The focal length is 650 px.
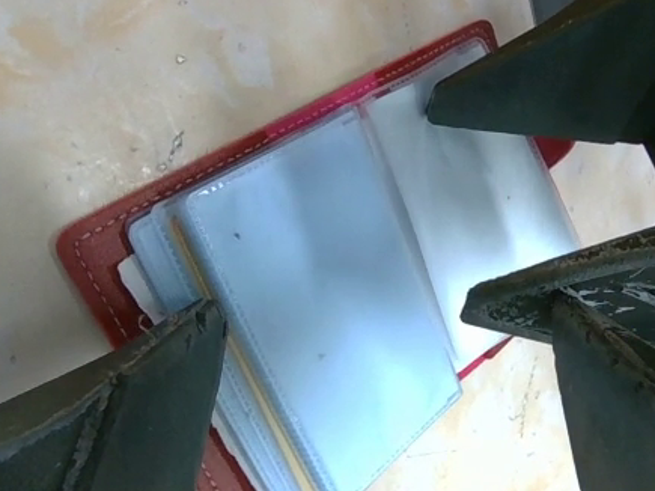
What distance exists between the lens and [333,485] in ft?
0.569

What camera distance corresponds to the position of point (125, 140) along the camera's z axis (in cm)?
15.0

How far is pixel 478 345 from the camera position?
22.0 cm

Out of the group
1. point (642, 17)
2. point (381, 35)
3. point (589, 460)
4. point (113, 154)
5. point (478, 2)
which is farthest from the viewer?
point (478, 2)

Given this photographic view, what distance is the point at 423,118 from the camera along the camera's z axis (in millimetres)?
200

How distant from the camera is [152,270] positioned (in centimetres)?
15.2

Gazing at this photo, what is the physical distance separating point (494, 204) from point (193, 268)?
4.30 inches

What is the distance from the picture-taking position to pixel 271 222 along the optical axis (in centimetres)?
16.4

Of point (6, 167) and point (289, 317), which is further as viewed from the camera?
point (289, 317)

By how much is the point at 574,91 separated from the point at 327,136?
79mm

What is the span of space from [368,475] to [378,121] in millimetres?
101

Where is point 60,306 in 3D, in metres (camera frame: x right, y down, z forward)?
(-0.056, 0.013, 0.144)

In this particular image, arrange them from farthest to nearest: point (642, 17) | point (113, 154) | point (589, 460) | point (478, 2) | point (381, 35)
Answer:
point (478, 2) → point (381, 35) → point (642, 17) → point (113, 154) → point (589, 460)

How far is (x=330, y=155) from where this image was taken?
177 mm

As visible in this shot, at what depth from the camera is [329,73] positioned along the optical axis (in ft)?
0.602

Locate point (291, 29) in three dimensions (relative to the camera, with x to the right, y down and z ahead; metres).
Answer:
(-0.009, -0.058, 0.175)

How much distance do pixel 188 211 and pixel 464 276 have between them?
98 mm

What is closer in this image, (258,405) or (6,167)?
(6,167)

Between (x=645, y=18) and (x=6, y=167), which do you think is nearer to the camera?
(x=6, y=167)

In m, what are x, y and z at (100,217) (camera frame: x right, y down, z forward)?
(-0.049, -0.006, 0.147)

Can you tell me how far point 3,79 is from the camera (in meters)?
0.134

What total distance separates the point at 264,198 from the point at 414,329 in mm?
64

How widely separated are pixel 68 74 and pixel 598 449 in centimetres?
12.9
